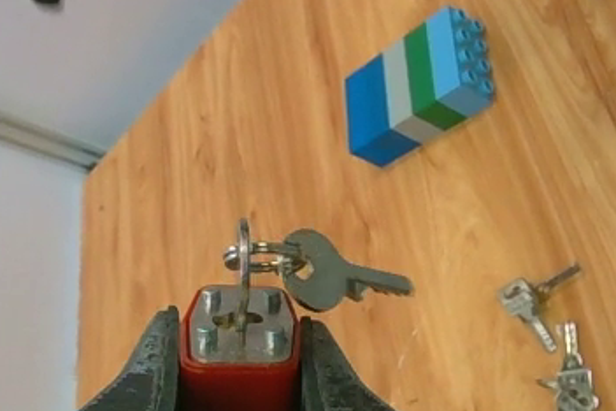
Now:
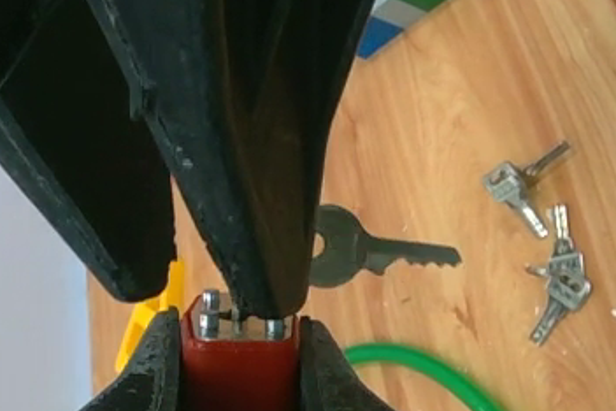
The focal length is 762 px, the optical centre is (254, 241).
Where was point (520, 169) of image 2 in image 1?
[533, 286]
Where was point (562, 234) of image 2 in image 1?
[571, 350]
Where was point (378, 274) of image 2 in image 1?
[386, 374]
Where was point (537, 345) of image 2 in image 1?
out of view
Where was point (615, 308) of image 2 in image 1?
out of view
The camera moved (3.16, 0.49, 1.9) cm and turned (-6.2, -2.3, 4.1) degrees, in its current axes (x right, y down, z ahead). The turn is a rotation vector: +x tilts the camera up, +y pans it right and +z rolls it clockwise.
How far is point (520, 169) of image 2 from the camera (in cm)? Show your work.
Match in image 1: (533, 286)
Lens distortion: small
With the camera's turn undone = (533, 286) rotated by (6.2, 2.3, -4.1) degrees = (568, 182)
Disparity in x = 568 - 520 = 48 px
Pixels from centre = 568 - 254 = 314 px
Depth = (focal length * move right - pixels from centre * move ahead) / disparity = (762 * 3.16 - 314 * 1.9) / 48 = (2407.92 - 596.6) / 48 = 1811.32 / 48 = 37.7 cm
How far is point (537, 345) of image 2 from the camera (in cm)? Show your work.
Match in image 1: out of view, so can't triangulate
Estimated depth: about 36.3 cm
